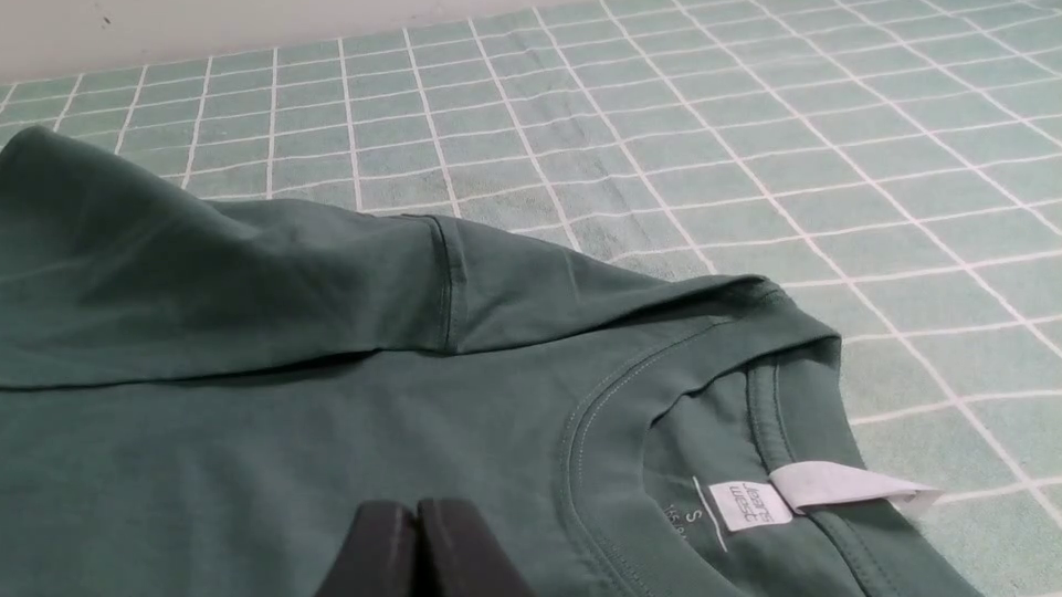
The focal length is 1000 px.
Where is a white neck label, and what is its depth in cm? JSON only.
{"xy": [760, 503], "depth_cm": 31.3}
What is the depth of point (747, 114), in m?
0.559
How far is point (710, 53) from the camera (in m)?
0.639
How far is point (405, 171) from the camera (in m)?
0.562
